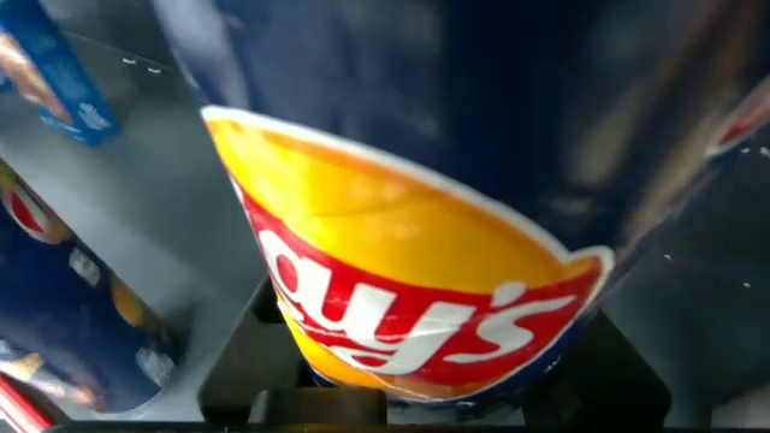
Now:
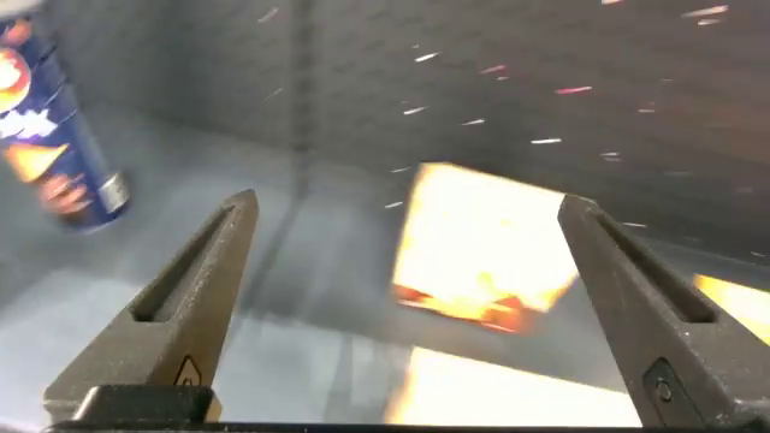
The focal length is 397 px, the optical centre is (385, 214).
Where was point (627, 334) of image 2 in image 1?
on the gripper
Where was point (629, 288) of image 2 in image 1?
on the gripper
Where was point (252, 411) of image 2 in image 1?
out of view
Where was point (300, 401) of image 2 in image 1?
out of view
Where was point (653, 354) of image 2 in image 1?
on the gripper
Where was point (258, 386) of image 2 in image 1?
out of view
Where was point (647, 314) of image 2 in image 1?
on the gripper
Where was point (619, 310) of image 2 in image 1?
on the gripper
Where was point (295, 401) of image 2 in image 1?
out of view
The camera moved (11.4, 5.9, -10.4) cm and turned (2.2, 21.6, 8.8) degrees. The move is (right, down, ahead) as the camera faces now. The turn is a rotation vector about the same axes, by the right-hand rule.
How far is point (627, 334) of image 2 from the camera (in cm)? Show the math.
Same point in image 1: it moves with the camera, so can't triangulate
Estimated depth ≈ 8.9 cm
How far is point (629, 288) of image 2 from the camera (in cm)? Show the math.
Same point in image 1: it moves with the camera, so can't triangulate
Estimated depth ≈ 8.7 cm
